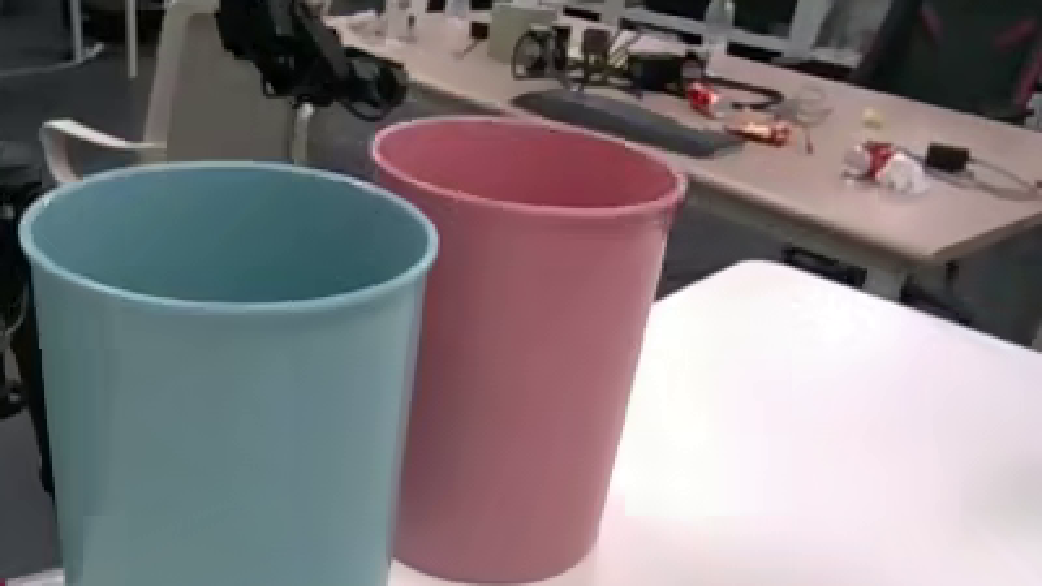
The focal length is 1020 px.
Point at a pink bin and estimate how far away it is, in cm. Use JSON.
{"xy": [545, 277], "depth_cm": 47.8}
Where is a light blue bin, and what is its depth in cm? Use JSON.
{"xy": [227, 404], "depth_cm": 35.8}
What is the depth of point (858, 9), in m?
6.571
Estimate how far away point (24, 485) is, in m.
2.116
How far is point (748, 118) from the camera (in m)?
2.091
